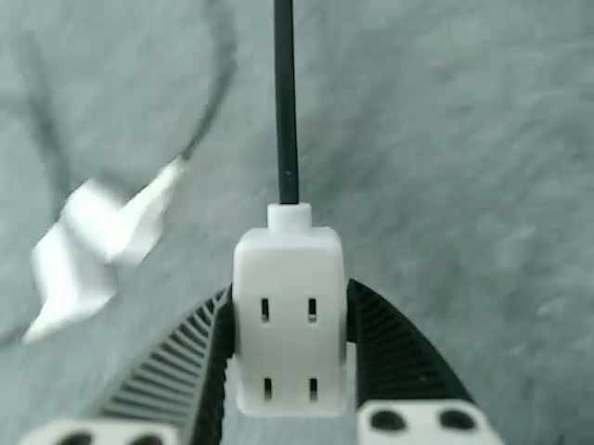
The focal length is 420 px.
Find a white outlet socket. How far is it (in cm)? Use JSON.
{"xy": [289, 315], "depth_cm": 11.6}
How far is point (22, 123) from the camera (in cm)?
22.4
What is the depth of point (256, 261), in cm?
11.8
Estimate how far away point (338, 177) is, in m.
0.189
